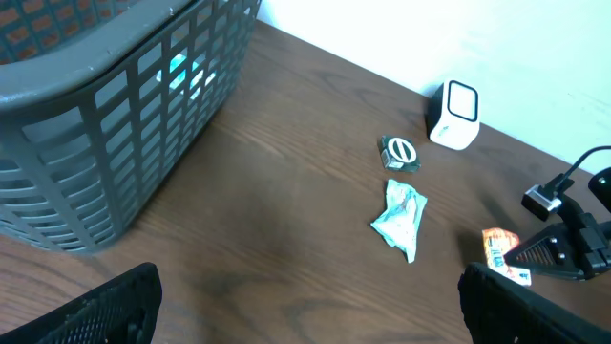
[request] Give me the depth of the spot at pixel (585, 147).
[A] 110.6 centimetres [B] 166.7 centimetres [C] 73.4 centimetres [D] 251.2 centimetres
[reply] C
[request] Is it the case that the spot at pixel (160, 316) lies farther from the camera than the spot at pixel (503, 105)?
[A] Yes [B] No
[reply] B
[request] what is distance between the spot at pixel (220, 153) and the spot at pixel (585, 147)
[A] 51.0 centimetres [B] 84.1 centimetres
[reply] B
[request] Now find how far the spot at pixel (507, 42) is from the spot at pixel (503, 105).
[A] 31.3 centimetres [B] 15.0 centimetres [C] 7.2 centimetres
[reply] B
